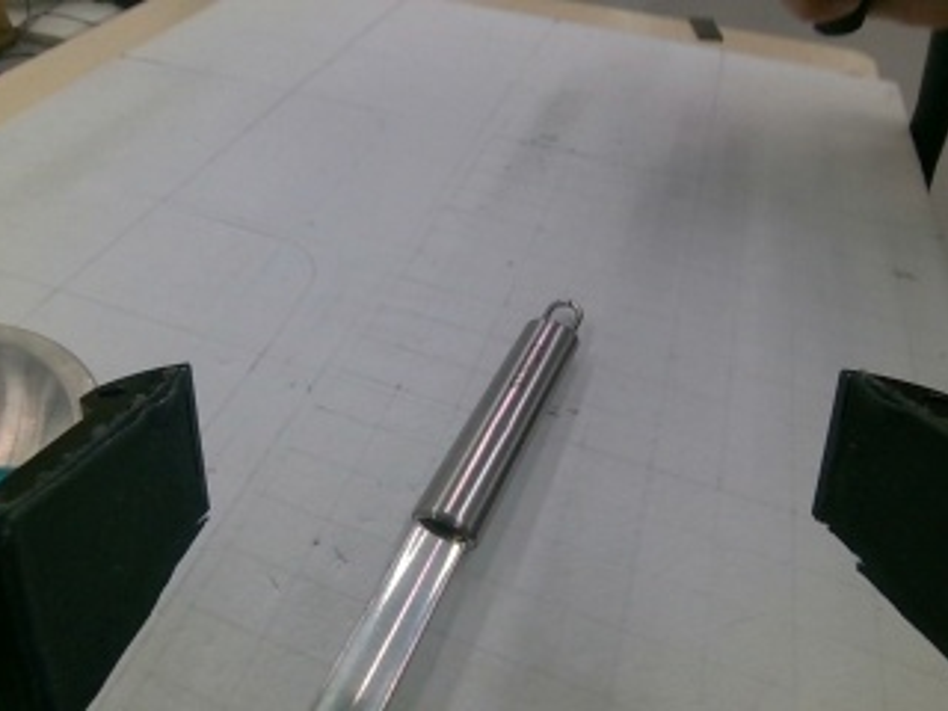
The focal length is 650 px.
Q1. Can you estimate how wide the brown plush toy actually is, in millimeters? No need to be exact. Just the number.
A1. brown plush toy not visible

Q2. is there a round steel handle here
A2. yes

